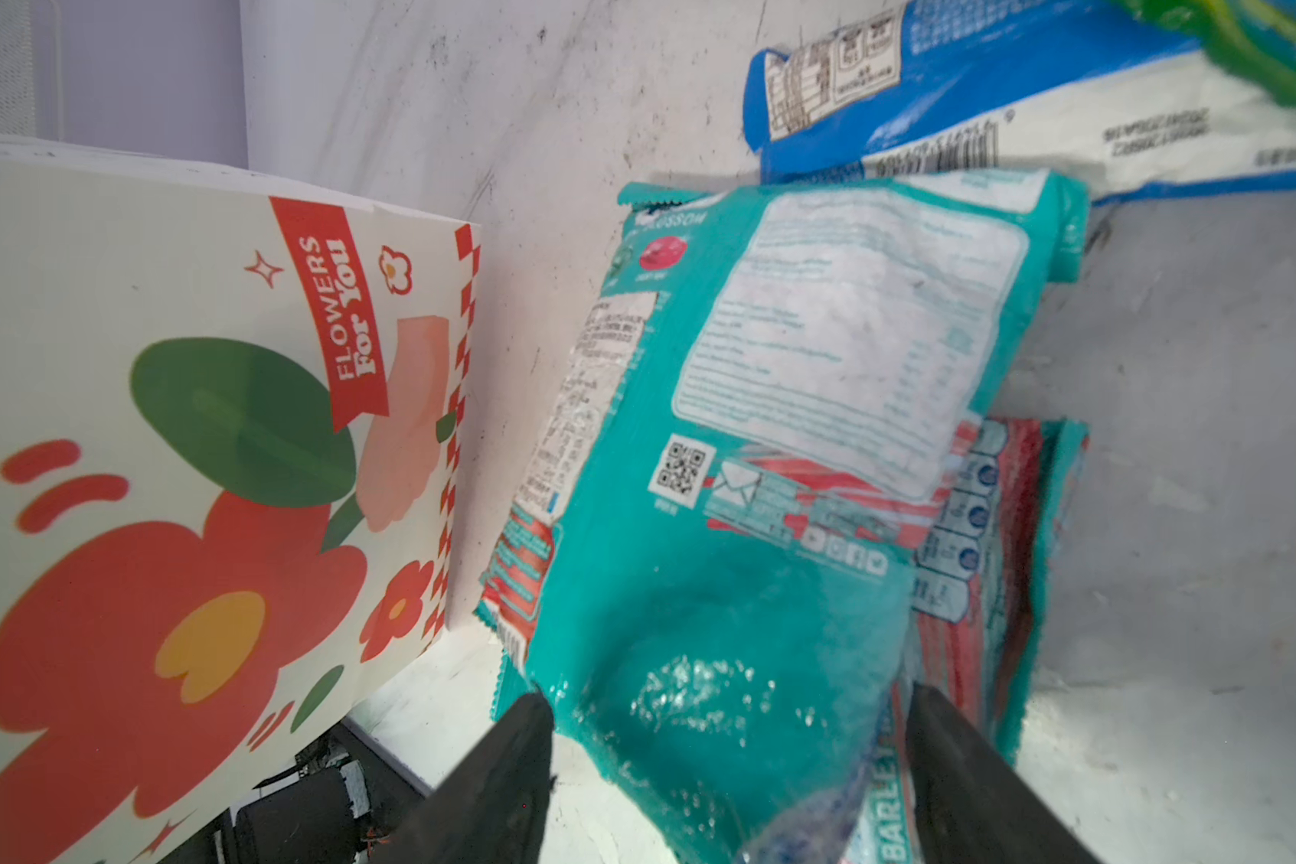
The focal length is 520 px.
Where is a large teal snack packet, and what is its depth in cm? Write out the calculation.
Pixel: (789, 363)
Endpoints: (624, 790), (871, 181)
Apparent size = √((871 - 624)² + (790 - 181)²) = 657 px
Actual size ≈ 12.3 cm
Depth = focal length × actual size / apparent size = 520 × 12.3 / 657 = 9.7 cm
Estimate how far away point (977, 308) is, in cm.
9.8
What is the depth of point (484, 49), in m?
0.255
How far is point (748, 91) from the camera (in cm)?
15.7
